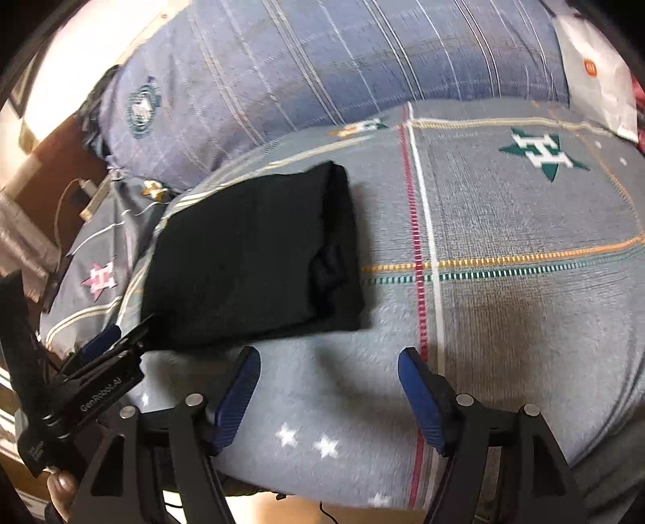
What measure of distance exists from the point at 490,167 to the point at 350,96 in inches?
11.62

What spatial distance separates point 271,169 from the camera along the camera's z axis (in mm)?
321

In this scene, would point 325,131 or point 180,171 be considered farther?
point 180,171

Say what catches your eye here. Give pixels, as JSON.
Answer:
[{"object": "white bag", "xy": [597, 77]}]

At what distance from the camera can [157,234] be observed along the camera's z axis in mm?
437

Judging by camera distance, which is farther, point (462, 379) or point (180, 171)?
point (180, 171)

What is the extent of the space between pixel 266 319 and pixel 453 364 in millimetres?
110

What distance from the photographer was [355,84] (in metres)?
0.316

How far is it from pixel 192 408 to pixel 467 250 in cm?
17.6

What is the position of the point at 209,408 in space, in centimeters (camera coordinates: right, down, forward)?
(-3.9, 4.1, 6.8)

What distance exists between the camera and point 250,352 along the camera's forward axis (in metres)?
0.106

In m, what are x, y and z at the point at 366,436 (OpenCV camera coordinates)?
(0.025, 0.094, 0.130)

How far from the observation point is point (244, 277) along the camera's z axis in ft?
0.477

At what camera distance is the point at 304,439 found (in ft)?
0.470

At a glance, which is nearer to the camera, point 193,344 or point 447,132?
point 193,344

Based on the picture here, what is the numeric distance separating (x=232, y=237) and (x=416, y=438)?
178mm

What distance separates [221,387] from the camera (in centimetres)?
7.9

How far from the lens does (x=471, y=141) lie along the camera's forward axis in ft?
0.638
